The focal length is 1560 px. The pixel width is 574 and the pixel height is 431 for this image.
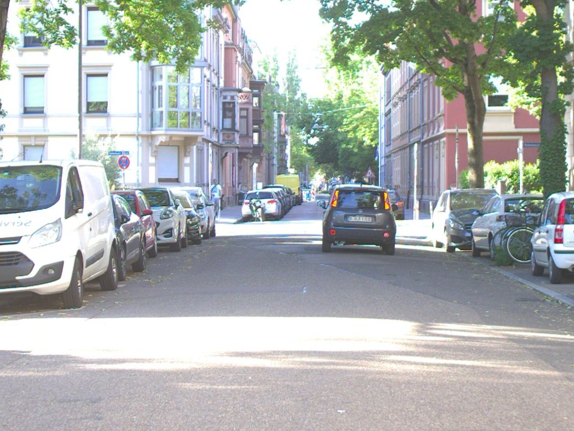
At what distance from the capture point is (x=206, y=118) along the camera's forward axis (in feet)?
246

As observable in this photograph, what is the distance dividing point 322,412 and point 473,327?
23.0 ft

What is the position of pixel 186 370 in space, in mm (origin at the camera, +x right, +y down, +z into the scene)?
(-822, 1262, 12806)

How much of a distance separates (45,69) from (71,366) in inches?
2525

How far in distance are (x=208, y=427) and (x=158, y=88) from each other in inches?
2591

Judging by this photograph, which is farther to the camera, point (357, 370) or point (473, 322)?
point (473, 322)

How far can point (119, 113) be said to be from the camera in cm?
7520

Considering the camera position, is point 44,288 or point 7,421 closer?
point 7,421

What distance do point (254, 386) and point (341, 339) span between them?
376cm

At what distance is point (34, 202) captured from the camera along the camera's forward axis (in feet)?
65.6

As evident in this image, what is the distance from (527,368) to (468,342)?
2.14m

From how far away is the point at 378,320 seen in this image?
17.4 m

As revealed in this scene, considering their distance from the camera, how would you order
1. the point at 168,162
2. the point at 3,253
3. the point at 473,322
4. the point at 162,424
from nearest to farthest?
the point at 162,424 → the point at 473,322 → the point at 3,253 → the point at 168,162

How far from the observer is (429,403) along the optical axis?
10894mm

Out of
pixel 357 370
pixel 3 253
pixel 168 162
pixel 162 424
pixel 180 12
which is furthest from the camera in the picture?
pixel 168 162

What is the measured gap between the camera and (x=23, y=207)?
1988 cm

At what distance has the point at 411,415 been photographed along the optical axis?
413 inches

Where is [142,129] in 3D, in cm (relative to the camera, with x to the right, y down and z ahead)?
(-693, -408, 7489)

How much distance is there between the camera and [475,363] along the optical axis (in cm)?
1357

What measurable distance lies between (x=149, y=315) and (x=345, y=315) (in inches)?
93.8

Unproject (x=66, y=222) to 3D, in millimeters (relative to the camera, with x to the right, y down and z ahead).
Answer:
(-2794, 90, 19687)

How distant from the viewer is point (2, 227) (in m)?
19.5
